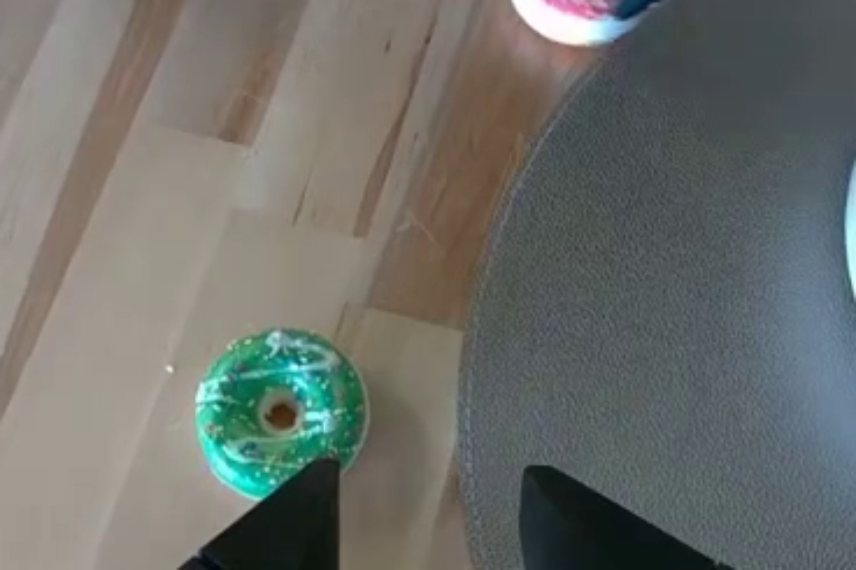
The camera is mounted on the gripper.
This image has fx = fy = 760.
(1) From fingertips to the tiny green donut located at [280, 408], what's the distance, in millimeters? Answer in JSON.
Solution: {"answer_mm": 114}
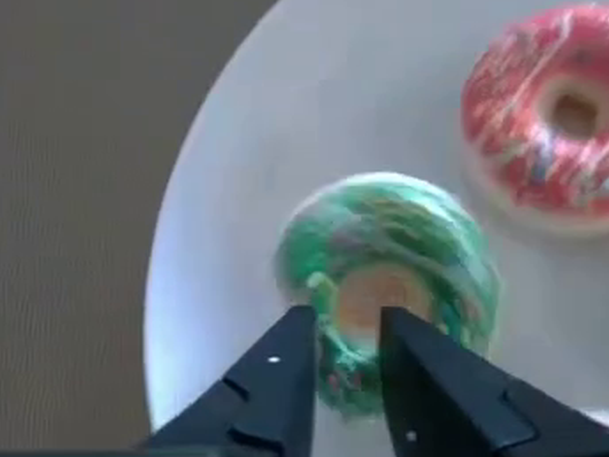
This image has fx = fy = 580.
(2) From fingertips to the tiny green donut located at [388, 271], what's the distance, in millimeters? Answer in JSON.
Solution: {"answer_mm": 13}
